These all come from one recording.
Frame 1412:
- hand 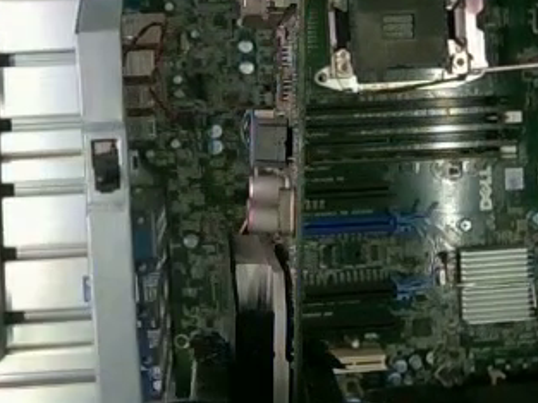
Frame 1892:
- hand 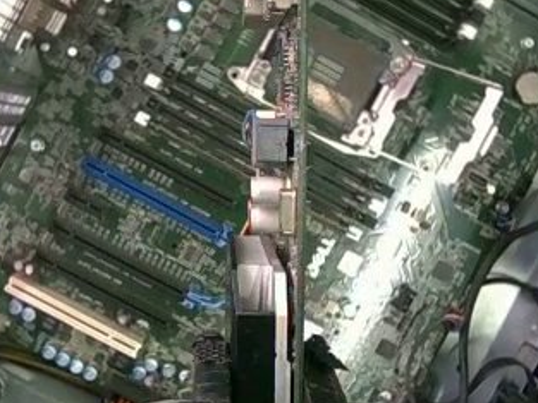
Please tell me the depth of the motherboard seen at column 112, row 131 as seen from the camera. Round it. 39 cm
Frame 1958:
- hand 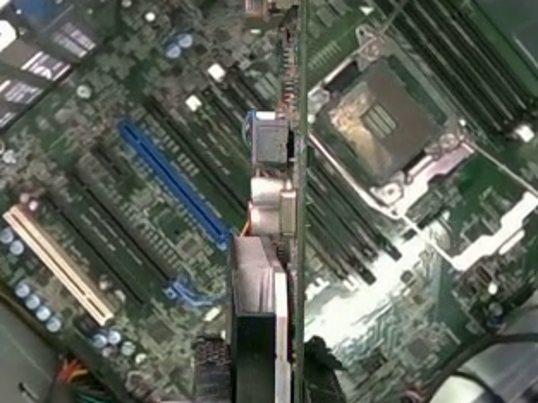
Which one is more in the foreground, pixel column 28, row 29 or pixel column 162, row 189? pixel column 28, row 29
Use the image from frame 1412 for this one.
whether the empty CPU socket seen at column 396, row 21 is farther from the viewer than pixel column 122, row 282 yes
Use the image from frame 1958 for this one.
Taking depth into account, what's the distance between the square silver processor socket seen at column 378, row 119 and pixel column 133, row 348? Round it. 20 cm
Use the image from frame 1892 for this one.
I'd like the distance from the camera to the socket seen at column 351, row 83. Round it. 40 cm
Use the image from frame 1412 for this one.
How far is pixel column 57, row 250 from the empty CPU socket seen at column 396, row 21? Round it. 25 cm
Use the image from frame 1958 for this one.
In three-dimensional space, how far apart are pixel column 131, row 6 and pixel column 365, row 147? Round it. 16 cm
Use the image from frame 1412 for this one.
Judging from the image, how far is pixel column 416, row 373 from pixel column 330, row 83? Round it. 18 cm
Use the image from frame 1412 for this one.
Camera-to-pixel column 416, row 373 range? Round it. 42 cm
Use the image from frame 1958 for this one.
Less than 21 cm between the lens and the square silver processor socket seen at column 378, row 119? no
